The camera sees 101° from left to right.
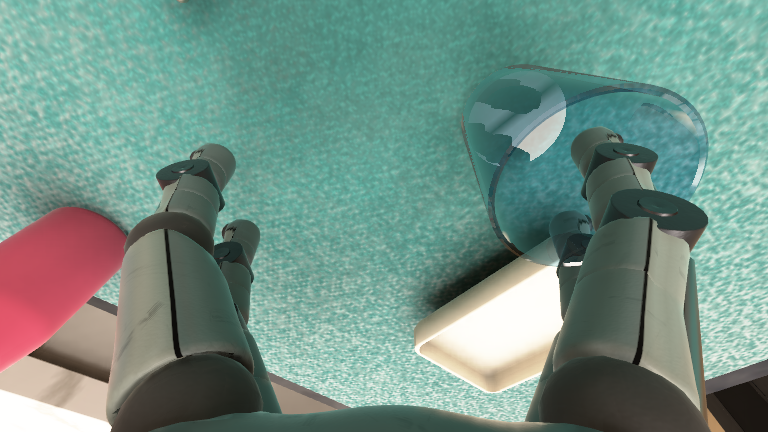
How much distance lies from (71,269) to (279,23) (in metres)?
0.177

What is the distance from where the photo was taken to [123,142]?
177mm

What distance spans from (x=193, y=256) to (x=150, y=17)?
139 mm

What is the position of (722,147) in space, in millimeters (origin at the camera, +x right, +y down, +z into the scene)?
(180, -36, 168)

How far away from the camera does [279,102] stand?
162 mm

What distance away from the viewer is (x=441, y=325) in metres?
0.206

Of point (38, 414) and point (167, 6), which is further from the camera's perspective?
point (38, 414)

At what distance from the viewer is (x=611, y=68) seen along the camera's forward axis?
0.148 metres

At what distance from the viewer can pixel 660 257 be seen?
2.34 inches

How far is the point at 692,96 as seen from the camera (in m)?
0.154

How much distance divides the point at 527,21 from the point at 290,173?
0.140 metres

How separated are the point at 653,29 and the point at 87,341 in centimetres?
66.4

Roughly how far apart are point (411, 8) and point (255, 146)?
0.105m

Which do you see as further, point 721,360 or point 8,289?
point 721,360

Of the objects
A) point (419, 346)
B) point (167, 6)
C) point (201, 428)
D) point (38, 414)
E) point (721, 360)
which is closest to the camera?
point (201, 428)

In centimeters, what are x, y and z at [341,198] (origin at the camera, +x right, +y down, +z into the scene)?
(-2.6, -1.1, 19.4)

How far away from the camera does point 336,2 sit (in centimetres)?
13.7

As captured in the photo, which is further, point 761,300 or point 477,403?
point 477,403

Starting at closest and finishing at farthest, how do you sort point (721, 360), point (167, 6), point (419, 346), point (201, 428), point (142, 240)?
point (201, 428) → point (142, 240) → point (167, 6) → point (419, 346) → point (721, 360)

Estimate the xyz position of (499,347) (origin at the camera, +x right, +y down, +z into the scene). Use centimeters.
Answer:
(8.8, 10.0, 24.0)

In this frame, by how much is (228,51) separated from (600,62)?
174 millimetres

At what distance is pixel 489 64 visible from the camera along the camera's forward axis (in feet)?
0.489

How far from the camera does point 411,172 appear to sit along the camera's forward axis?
0.182 metres
